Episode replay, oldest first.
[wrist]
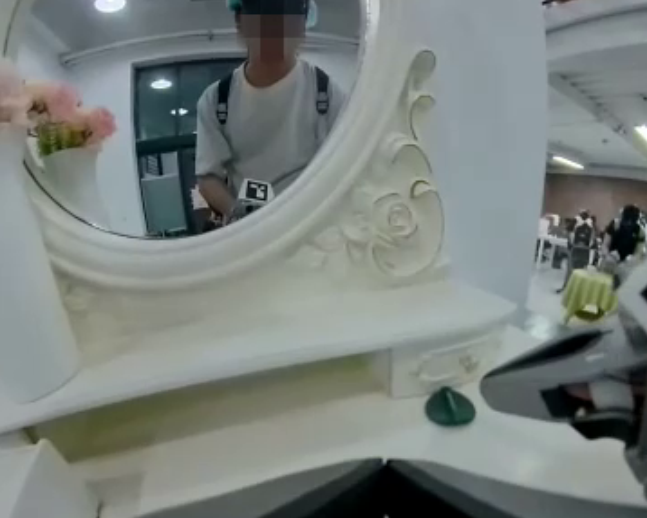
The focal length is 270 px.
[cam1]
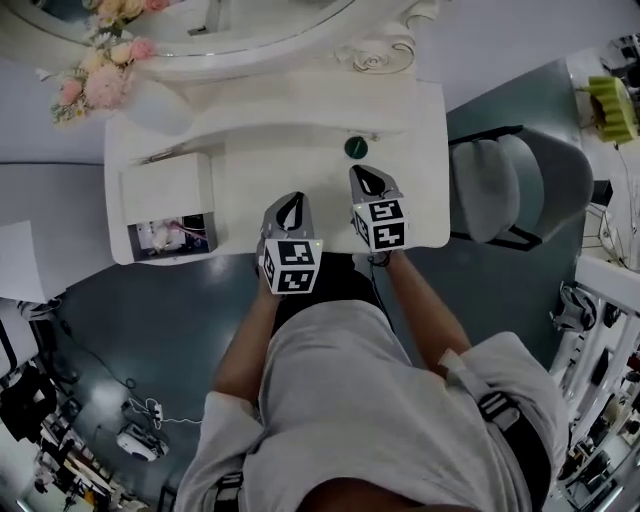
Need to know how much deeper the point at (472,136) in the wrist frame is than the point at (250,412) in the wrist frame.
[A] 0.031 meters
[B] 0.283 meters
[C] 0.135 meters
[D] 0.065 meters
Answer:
C
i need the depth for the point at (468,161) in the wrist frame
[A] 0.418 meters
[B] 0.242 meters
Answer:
A
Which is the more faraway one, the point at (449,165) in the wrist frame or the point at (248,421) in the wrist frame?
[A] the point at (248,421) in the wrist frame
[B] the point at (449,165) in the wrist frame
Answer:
B
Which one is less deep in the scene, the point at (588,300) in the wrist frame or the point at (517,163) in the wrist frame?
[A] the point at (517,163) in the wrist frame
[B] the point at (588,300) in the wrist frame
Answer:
A
